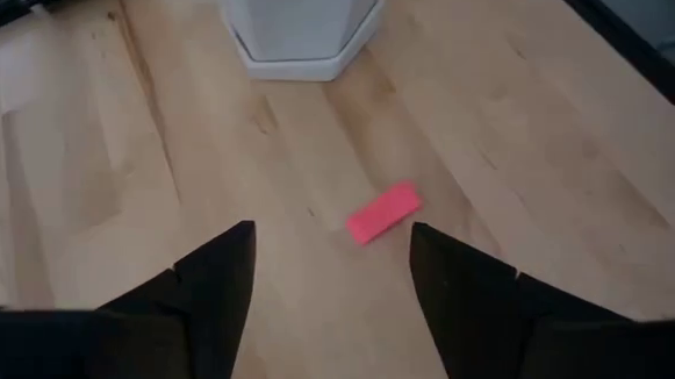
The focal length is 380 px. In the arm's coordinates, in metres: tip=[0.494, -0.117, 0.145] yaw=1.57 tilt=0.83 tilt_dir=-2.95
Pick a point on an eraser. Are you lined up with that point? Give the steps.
Eraser: pixel (383, 212)
Where the gripper would land if lowered vertically: (371, 309)
Gap right in the image ≈ 0.013 m
Gap up in the image ≈ 0.062 m
Image right, in the arm's axes = (cos(yaw), sin(yaw)) = (cos(1.57), sin(1.57)) = (0.001, 1.000)
Image up, in the arm's axes = (-sin(yaw), cos(yaw)) = (-1.000, 0.001)
Move = gap right · image right + gap up · image up = 0.013 · (0.001, 1.000) + 0.062 · (-1.000, 0.001) = (-0.062, 0.013) m
New position = tip + move = (0.494, -0.117) + (-0.062, 0.013) = (0.432, -0.104) m
Distance to move = √((-0.062)² + 0.013²) = 0.063 m
Lined up (within 0.02 m)? 0.063 ≥ 0.02, so no
